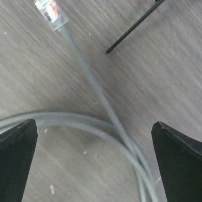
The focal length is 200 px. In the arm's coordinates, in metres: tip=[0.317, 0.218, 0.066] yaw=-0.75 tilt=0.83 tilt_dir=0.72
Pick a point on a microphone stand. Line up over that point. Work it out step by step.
Microphone stand: at (136, 25)
Spot straight below the gripper: (88, 115)
Gap right in the picture ~ 0.041 m
Gap up in the picture ~ 0.083 m
Picture right, in the arm's axes = (cos(yaw), sin(yaw)) = (cos(-0.75), sin(-0.75)) = (0.732, -0.682)
Picture up, in the arm's axes = (-sin(yaw), cos(yaw)) = (0.682, 0.732)
Move = gap right * picture right + gap up * picture up = 0.041 * (0.732, -0.682) + 0.083 * (0.682, 0.732) = (0.087, 0.033) m
Target = tip + move = (0.317, 0.218) + (0.087, 0.033) = (0.404, 0.251) m
Distance to move = sqrt(0.087**2 + 0.033**2) = 0.093 m
Lined up already (within 0.02 m)? 0.093 >= 0.02, so no
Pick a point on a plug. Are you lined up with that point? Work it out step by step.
Plug: at (50, 9)
Spot straight below the gripper: (88, 115)
Gap right in the picture ~ -0.035 m
Gap up in the picture ~ 0.100 m
Picture right, in the arm's axes = (cos(yaw), sin(yaw)) = (cos(-0.75), sin(-0.75)) = (0.732, -0.682)
Picture up, in the arm's axes = (-sin(yaw), cos(yaw)) = (0.682, 0.732)
Move = gap right * picture right + gap up * picture up = -0.035 * (0.732, -0.682) + 0.100 * (0.682, 0.732) = (0.043, 0.097) m
Target = tip + move = (0.317, 0.218) + (0.043, 0.097) = (0.360, 0.315) m
Distance to move = sqrt(0.043**2 + 0.097**2) = 0.106 m
Lined up (within 0.02 m)? 0.106 >= 0.02, so no
